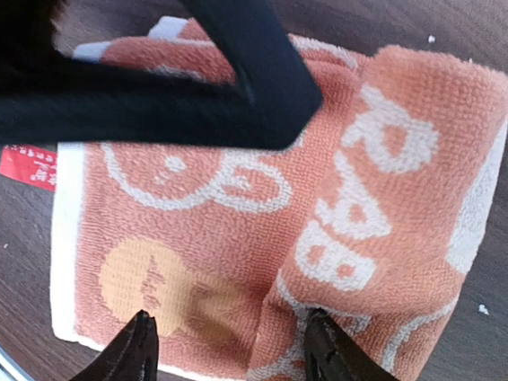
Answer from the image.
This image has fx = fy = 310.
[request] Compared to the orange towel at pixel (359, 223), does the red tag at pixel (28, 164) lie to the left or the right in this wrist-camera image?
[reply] Left
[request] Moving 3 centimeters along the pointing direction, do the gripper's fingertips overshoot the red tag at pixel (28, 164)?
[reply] Nope
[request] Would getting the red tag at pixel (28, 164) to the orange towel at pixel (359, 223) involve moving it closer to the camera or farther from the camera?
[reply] Closer
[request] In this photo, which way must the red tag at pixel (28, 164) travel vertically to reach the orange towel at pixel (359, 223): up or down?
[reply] Down
